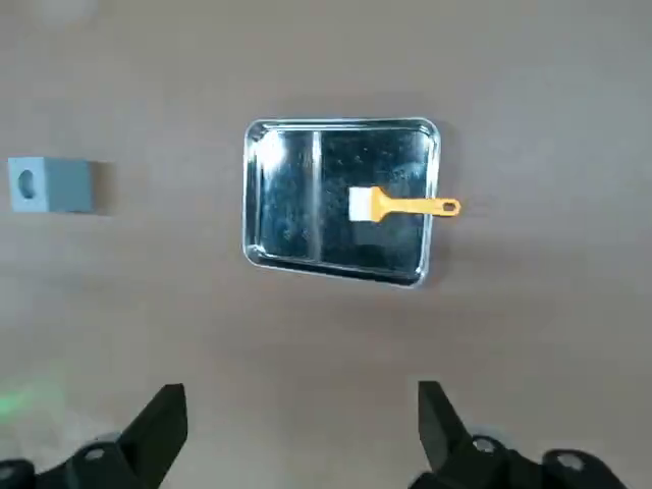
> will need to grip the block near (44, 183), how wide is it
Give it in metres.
0.086 m
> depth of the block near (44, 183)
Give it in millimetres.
638 mm
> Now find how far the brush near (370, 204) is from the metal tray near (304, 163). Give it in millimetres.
111 mm
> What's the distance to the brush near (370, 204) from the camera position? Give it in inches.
20.0 in
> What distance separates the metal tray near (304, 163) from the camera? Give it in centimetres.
54.1 cm
